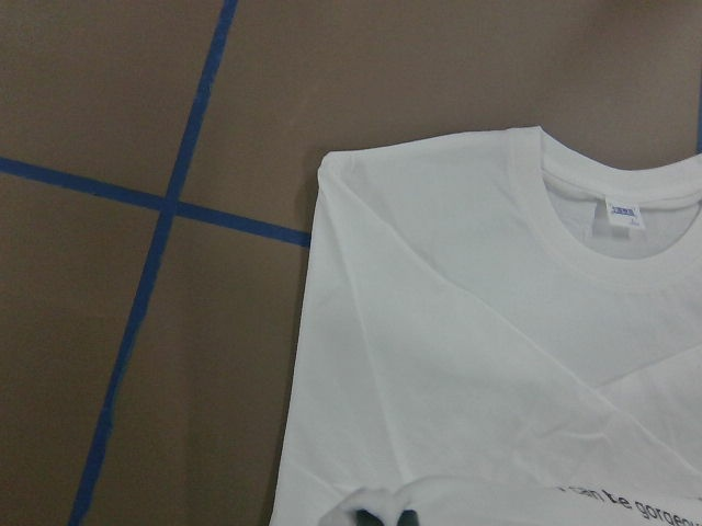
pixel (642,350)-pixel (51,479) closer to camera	Pixel (51,479)
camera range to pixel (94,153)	351 millimeters
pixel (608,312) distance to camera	384 millimeters
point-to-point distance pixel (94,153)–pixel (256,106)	116 millimeters
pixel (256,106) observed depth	374 millimeters
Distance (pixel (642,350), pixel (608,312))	37 millimeters
